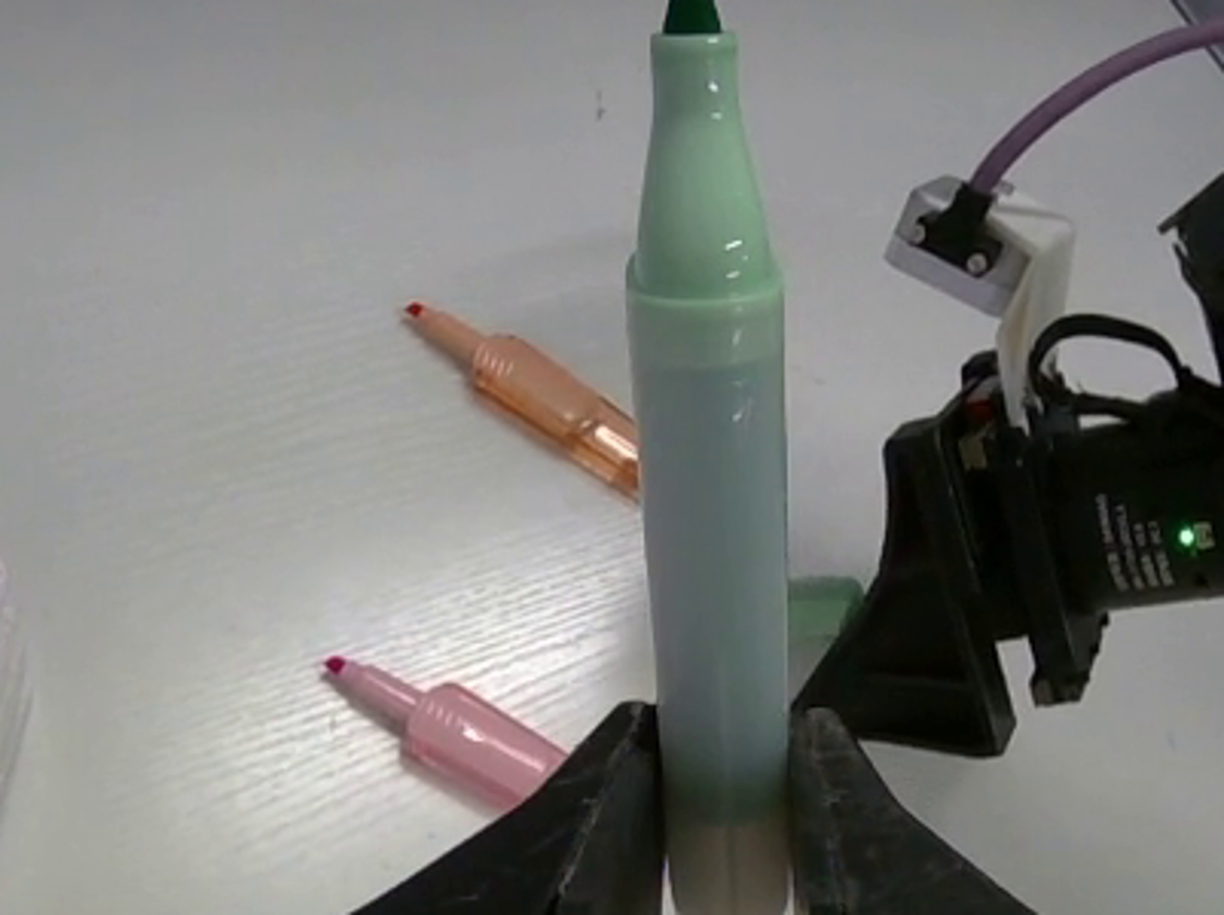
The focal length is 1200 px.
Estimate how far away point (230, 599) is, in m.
0.374
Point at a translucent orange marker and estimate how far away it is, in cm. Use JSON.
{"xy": [511, 370], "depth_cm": 43.7}
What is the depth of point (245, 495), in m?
0.390
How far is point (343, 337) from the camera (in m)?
0.429
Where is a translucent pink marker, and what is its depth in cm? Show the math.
Location: (450, 727)
Endpoints: (415, 761), (457, 687)
Size in pixels = √((457 − 415)² + (761 − 687)²) = 85 px
Actual size ≈ 2.6 cm
Depth = focal length × actual size ÷ size in pixels = 1200 × 2.6 ÷ 85 = 36.7 cm
